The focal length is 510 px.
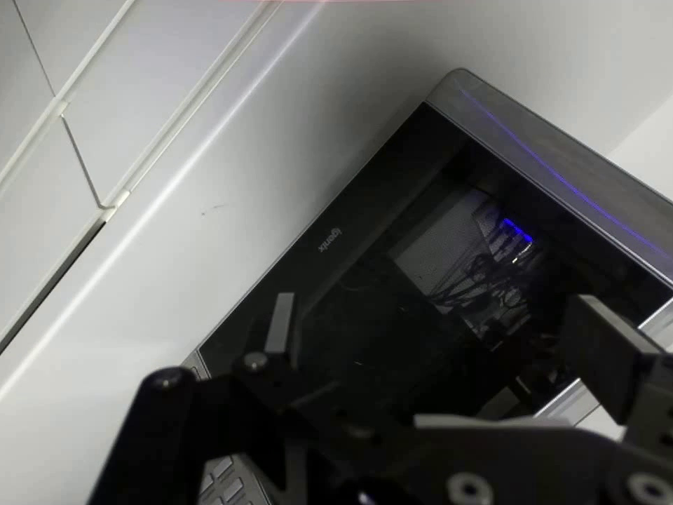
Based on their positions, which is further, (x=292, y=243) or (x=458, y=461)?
(x=292, y=243)

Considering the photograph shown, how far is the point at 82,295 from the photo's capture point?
0.41 m

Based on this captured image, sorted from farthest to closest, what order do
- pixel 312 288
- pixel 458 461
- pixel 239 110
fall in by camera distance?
pixel 312 288
pixel 239 110
pixel 458 461

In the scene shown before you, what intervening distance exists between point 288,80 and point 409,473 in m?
0.34

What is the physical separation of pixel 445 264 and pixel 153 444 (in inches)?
13.39

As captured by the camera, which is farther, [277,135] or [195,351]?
[195,351]

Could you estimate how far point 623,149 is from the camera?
2.450 ft

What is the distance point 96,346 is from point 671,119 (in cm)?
78.0

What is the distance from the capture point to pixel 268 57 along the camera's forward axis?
362 mm

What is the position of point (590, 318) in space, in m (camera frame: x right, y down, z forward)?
(0.074, 0.019, 0.148)

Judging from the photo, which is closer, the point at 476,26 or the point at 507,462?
the point at 507,462

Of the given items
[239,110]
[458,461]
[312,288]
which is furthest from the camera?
[312,288]

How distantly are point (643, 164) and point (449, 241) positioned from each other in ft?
1.58

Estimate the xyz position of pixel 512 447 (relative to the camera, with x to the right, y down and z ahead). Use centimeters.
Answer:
(3.2, 3.6, 9.4)

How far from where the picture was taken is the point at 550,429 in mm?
100

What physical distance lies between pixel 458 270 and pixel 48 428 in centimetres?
40.7

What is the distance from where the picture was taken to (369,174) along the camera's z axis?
1.544 ft

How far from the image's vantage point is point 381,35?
0.39 metres

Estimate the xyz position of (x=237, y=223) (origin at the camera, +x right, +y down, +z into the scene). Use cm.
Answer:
(-8.5, -2.5, 44.3)

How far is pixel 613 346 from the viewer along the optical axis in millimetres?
137

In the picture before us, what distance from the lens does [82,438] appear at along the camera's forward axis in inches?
20.77

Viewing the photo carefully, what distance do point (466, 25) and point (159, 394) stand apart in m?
0.42

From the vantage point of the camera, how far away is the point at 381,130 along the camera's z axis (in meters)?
0.46
